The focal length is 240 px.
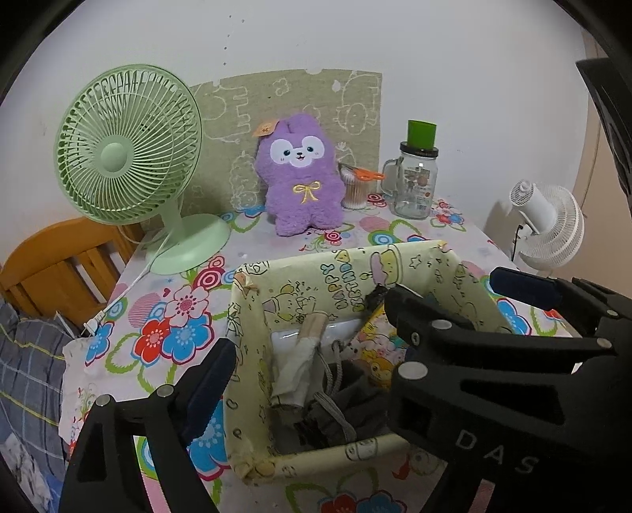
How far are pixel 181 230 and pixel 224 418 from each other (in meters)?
0.361

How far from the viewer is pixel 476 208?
2.052 feet

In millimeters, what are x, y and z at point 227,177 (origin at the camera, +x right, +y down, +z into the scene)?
(-187, -203, 445)

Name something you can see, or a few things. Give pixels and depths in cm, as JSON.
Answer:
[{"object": "drawstring", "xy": [333, 407], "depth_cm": 13.6}, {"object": "rolled beige cloth", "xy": [304, 355], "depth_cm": 17.9}]

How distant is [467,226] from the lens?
422 mm

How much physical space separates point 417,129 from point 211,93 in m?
0.378

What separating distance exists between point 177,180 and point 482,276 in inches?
17.88

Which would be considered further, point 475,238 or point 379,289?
point 475,238

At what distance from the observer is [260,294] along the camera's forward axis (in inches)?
8.20

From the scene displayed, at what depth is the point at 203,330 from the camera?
265 millimetres

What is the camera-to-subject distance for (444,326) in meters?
0.071

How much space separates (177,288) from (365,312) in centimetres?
26.9

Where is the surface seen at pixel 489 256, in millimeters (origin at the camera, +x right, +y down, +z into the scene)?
(299, -35, 350)

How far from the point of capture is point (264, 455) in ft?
0.341

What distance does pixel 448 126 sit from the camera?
447 millimetres

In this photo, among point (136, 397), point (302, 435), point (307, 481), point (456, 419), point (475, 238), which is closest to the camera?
point (456, 419)

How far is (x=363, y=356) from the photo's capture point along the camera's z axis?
0.569 feet

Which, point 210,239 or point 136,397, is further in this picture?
point 210,239
